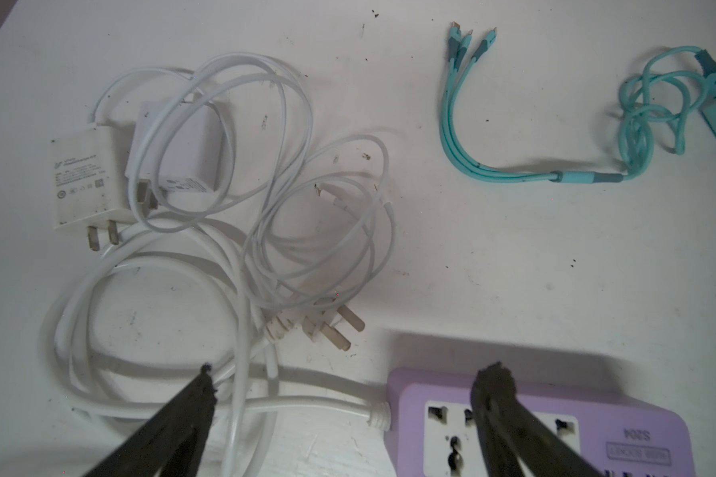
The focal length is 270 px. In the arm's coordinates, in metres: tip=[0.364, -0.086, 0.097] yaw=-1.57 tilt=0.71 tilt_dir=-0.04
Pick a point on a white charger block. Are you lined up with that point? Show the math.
White charger block: pixel (191, 159)
Going straight down, the gripper lands at: (333, 347)
Error right in the image: about -0.095 m
Error up in the image: about 0.113 m
Image right, in the arm's axes = (cos(yaw), sin(yaw)) = (cos(-1.57), sin(-1.57)) = (0.001, -1.000)
Image up, in the arm's axes = (-sin(yaw), cos(yaw)) = (1.000, 0.001)
Move = error right * image right + error up * image up = -0.095 * (0.001, -1.000) + 0.113 * (1.000, 0.001) = (0.113, 0.095) m
New position = tip + move = (0.364, -0.086) + (0.113, 0.095) = (0.477, 0.009) m
Distance to move = sqrt(0.113^2 + 0.095^2) = 0.148 m
Lined up (within 0.02 m)? 0.148 >= 0.02, so no
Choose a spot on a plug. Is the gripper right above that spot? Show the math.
Plug: pixel (89, 154)
Going straight down, the gripper lands at: (333, 347)
Error right in the image: about -0.164 m
Error up in the image: about 0.117 m
Image right, in the arm's axes = (cos(yaw), sin(yaw)) = (cos(-1.57), sin(-1.57)) = (0.001, -1.000)
Image up, in the arm's axes = (-sin(yaw), cos(yaw)) = (1.000, 0.001)
Move = error right * image right + error up * image up = -0.164 * (0.001, -1.000) + 0.117 * (1.000, 0.001) = (0.117, 0.164) m
New position = tip + move = (0.364, -0.086) + (0.117, 0.164) = (0.481, 0.078) m
Distance to move = sqrt(0.117^2 + 0.164^2) = 0.201 m
Lined up (within 0.02 m)? 0.201 >= 0.02, so no
